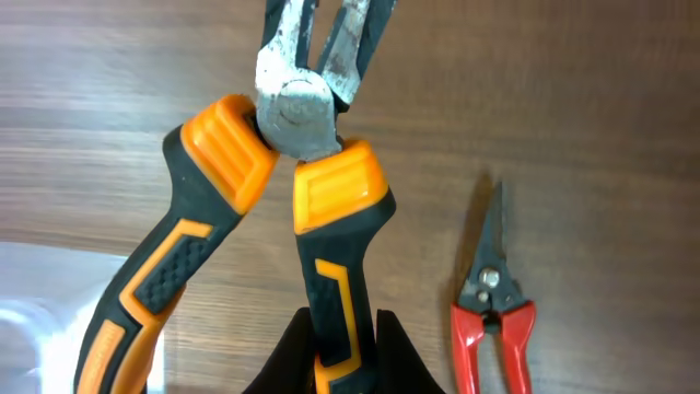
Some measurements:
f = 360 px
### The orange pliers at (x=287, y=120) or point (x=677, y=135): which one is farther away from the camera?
Point (x=677, y=135), by depth.

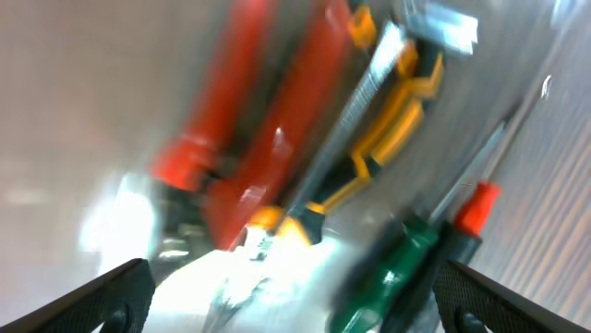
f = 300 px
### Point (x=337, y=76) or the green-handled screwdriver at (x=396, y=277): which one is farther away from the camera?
The green-handled screwdriver at (x=396, y=277), by depth.

